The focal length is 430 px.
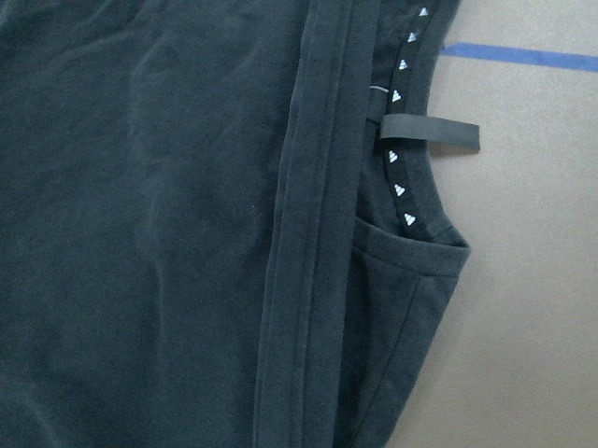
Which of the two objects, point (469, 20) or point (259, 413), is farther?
point (469, 20)

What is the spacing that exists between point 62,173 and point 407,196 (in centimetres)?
21.4

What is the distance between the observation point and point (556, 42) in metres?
0.247

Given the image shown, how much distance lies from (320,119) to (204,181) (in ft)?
0.253

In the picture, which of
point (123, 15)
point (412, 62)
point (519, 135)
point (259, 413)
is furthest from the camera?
point (123, 15)

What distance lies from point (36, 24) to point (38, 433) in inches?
10.78

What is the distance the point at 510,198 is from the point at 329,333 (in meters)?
0.119

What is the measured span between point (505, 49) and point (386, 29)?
70 millimetres

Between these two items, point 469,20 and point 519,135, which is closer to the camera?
point 519,135

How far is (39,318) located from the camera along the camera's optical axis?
0.248 m

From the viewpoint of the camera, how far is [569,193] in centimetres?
22.4

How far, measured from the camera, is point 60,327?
244 mm

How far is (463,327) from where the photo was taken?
0.703ft

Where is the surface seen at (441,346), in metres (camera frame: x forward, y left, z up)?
(0.213, -0.070, -0.061)

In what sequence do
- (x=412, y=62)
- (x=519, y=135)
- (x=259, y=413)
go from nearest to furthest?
(x=259, y=413)
(x=519, y=135)
(x=412, y=62)

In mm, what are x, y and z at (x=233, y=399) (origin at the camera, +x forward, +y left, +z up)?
(219, 34, -90)

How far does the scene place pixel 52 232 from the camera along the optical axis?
0.863 ft

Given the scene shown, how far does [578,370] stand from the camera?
201 millimetres

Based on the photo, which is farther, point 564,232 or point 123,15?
point 123,15

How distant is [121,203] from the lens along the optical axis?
0.856ft

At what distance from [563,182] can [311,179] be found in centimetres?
13.2

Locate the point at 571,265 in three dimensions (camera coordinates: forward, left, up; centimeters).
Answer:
(21.4, -13.5, -2.1)

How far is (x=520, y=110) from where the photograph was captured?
24.0cm
